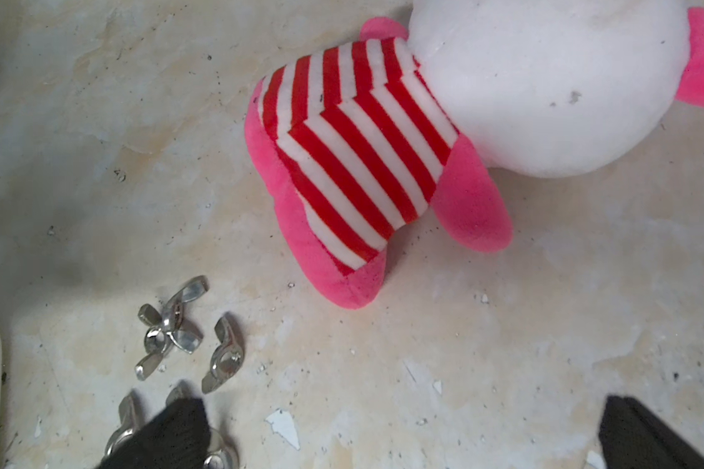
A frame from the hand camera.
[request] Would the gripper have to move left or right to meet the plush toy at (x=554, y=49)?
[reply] right
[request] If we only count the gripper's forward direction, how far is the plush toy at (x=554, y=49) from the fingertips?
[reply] 86 mm
